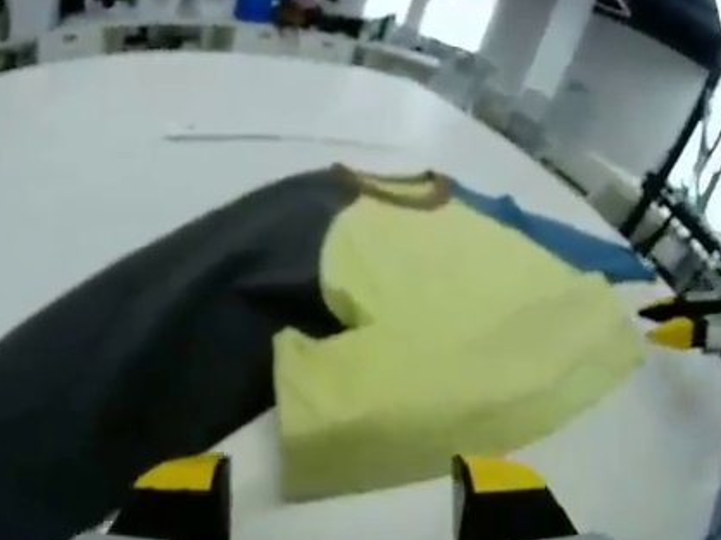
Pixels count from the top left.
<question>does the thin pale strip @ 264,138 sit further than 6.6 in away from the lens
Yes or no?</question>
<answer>yes</answer>
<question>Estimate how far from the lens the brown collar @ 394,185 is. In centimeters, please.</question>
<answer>36.6 cm</answer>
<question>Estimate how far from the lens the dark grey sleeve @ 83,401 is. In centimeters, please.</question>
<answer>11.8 cm</answer>
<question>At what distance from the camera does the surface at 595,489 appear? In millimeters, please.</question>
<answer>161 mm</answer>
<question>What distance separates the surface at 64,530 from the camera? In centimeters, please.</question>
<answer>7.5 cm</answer>
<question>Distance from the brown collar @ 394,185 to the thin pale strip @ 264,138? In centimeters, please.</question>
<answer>15.1 cm</answer>
